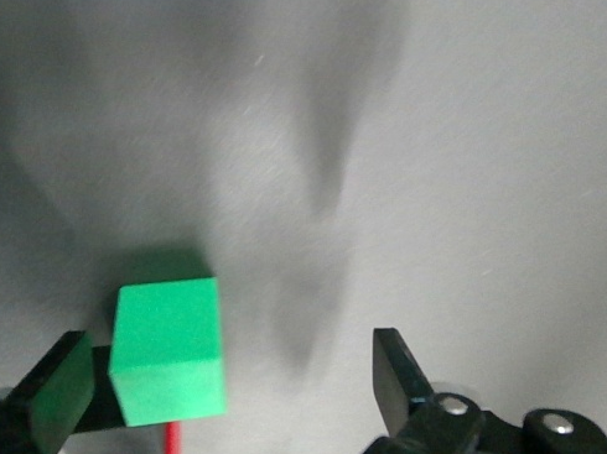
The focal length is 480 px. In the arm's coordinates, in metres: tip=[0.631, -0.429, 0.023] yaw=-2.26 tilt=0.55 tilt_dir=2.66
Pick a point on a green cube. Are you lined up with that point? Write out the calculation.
Green cube: at (169, 351)
Going straight down, the gripper lands at: (228, 304)
Offset right in the picture ≈ -0.018 m
Offset up in the picture ≈ 0.022 m (as if seen from straight overhead; perspective puts the point's pixel below the landing spot)
Picture right, in the arm's axes = (cos(yaw), sin(yaw)) = (cos(-2.26), sin(-2.26)) = (-0.636, -0.772)
Picture up, in the arm's axes = (-sin(yaw), cos(yaw)) = (0.772, -0.636)
Move = offset right · picture right + offset up · picture up = -0.018 · (-0.636, -0.772) + 0.022 · (0.772, -0.636) = (0.028, 0.000) m
New position = tip + move = (0.631, -0.429) + (0.028, 0.000) = (0.659, -0.429) m
Distance to move = √(0.028² + 0.000²) = 0.028 m
Lined up (within 0.02 m)? 0.028 ≥ 0.02, so no
